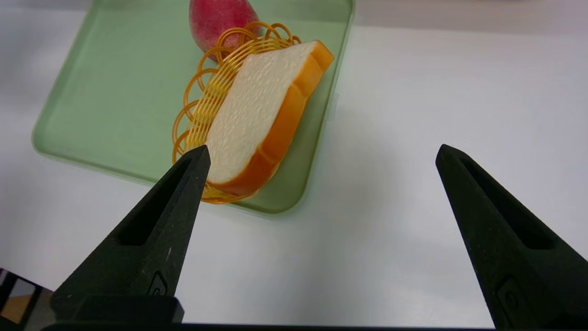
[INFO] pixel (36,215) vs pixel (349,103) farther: pixel (36,215)
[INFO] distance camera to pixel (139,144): 35.3 centimetres
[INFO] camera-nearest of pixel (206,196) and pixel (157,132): pixel (206,196)
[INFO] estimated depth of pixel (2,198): 38.7 centimetres
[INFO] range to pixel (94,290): 6.0 centimetres
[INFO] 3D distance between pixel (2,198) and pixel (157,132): 23.8 centimetres
